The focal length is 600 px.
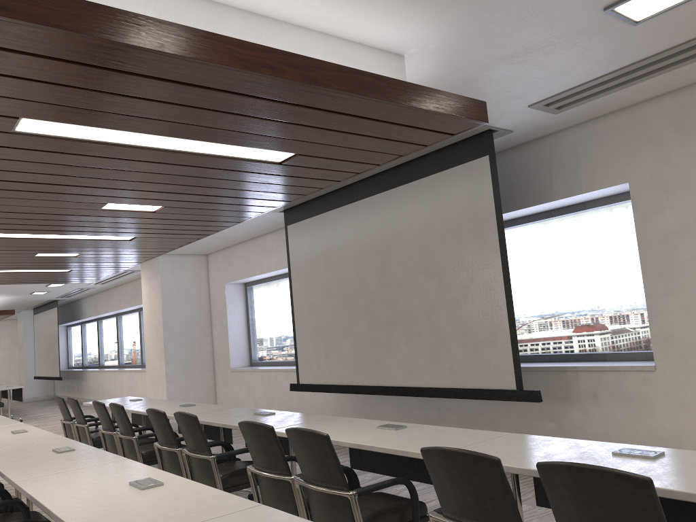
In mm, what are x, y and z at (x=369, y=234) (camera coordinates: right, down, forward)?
(221, -279, 6209)

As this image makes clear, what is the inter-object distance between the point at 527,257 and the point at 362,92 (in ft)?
12.0

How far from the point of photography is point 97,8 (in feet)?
6.81

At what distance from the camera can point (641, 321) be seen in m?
5.07

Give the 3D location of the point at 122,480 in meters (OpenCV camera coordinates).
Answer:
(-1.07, 1.04, 2.85)

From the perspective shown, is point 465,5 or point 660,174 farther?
point 660,174

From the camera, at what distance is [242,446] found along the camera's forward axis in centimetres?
788

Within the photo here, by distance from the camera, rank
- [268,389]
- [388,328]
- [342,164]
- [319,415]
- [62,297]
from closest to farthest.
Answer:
[342,164] < [319,415] < [388,328] < [268,389] < [62,297]

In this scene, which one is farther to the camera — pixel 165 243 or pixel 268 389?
pixel 268 389

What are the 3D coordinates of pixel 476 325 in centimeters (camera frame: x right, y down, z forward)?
(109, 55, 510)

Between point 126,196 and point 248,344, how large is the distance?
6.30 m

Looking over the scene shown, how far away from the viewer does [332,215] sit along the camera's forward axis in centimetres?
670

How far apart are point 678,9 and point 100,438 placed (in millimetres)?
6395

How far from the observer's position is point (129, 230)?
5458 millimetres

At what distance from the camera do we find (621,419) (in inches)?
188

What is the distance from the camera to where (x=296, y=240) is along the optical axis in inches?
287

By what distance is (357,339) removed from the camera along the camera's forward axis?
636cm

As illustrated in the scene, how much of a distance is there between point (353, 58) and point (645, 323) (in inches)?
136

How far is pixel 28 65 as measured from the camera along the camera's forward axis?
2.22 metres

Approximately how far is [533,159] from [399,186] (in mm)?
1266

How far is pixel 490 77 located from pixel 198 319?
7714mm

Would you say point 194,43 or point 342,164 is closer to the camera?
point 194,43

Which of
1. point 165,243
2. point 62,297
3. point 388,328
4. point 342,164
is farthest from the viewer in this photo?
point 62,297
